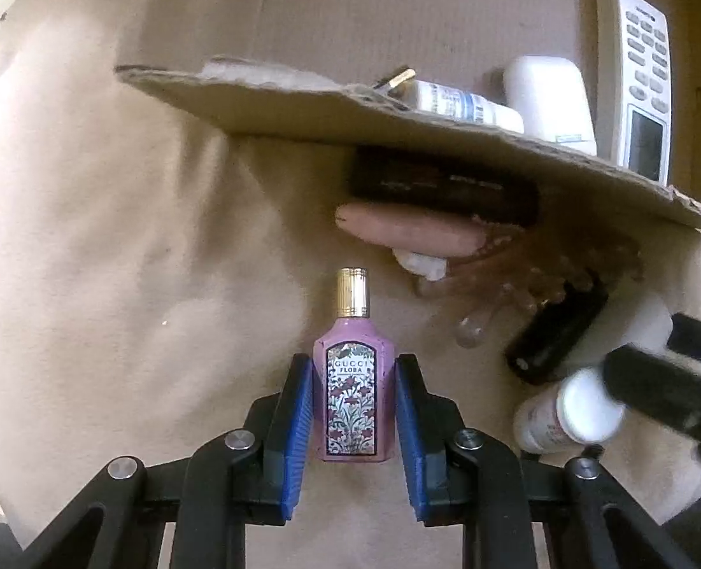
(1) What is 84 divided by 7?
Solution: 12
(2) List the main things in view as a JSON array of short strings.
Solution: ["pink Gucci Flora bottle", "black gripper with blue pads", "cardboard box", "white remote", "white rounded case", "small white bottle with a label", "white-capped bottle", "dark cylindrical object", "pinkish elongated object", "tan cloth or paper surface"]
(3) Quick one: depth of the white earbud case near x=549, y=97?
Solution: 5.3 inches
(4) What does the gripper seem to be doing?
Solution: Picking up or placing a small bottle
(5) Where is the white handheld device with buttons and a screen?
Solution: In the cardboard box
